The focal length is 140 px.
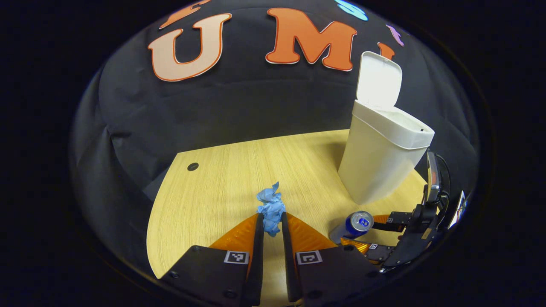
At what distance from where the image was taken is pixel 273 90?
19.84 inches

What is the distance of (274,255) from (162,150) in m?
0.738

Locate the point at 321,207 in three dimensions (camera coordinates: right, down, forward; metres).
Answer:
(0.146, 0.179, 0.370)

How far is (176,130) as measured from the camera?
20.69 inches

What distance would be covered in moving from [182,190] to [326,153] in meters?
0.639

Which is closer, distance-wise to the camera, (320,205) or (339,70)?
(320,205)

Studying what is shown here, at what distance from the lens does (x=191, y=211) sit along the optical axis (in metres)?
0.358

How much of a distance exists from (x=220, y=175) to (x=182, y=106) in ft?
1.246

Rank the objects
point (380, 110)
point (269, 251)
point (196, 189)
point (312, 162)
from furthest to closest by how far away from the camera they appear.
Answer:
point (312, 162) > point (196, 189) > point (380, 110) > point (269, 251)

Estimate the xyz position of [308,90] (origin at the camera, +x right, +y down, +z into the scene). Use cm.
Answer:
(15.7, -33.3, 52.8)

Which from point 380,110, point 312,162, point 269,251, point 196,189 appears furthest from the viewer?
point 312,162

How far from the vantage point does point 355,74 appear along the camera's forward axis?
47.7 centimetres

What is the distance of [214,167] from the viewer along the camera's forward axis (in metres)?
0.544

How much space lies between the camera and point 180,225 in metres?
0.305

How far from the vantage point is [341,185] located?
0.435 metres

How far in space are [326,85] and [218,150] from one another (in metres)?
0.633

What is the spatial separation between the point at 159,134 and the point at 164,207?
40.3 cm

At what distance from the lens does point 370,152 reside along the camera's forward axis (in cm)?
28.1

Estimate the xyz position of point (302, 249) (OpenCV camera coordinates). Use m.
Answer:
(0.021, 0.076, 0.075)

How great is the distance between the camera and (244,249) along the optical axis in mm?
74

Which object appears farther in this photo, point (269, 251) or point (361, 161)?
point (361, 161)

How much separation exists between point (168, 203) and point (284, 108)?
0.661 meters
